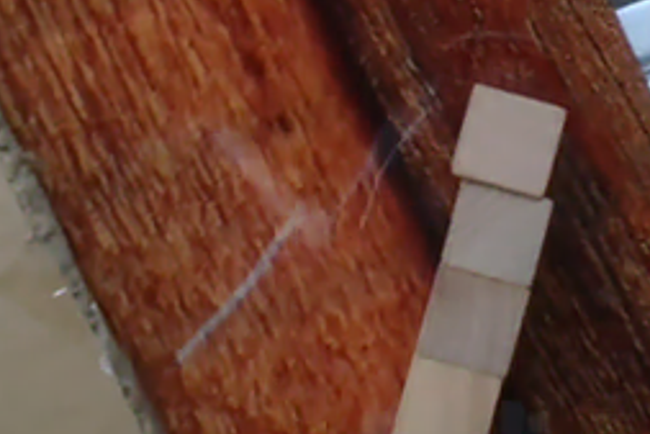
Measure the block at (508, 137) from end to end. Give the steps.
Actual span ≈ 2.0 cm
Opposite edges: (495, 187), (520, 95)
Apparent span = √((520 − 495)² + (187 − 95)²) = 95 px
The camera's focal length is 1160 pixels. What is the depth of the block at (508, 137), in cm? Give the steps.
Depth = focal length × actual span ÷ apparent span = 1160 × 2.0 ÷ 95 = 24.4 cm
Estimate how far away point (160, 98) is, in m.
0.260
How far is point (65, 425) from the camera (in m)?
0.256
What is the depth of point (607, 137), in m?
0.261
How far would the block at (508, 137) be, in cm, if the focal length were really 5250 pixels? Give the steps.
Depth = focal length × actual span ÷ apparent span = 5250 × 2.0 ÷ 95 = 110.5 cm
